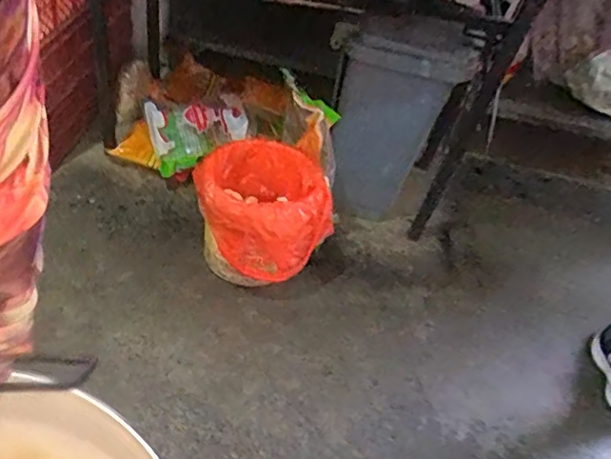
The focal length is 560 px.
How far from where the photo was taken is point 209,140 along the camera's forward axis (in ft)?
5.532

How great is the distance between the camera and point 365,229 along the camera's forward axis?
5.573ft

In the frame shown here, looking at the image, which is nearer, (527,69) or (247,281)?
(247,281)

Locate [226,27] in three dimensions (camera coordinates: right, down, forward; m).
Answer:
(-0.265, -0.631, 1.866)

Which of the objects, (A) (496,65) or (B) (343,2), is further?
(A) (496,65)

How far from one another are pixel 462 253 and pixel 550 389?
1.396ft

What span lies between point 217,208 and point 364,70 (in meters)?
0.507

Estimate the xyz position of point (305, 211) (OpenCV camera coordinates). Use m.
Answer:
(-0.009, -0.034, 1.321)

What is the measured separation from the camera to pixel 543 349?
157.3 centimetres

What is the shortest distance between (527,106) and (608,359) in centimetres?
96.2

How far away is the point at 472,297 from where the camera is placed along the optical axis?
5.343 feet

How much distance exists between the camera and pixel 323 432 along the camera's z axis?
1.185m

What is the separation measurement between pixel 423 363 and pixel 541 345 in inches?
14.45

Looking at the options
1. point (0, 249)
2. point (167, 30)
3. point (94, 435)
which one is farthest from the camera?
point (167, 30)

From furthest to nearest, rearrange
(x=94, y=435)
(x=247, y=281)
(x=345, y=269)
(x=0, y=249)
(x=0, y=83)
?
1. (x=345, y=269)
2. (x=247, y=281)
3. (x=94, y=435)
4. (x=0, y=249)
5. (x=0, y=83)

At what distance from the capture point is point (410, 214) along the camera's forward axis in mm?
1753

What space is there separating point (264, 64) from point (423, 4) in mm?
486

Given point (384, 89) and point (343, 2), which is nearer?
point (343, 2)

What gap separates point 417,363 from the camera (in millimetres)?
1396

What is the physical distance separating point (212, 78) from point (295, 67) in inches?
14.80

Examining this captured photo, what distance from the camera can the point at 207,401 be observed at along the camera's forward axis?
1176 mm

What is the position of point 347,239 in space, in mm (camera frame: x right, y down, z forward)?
(107, 37, 1699)

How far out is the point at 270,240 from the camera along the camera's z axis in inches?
50.97
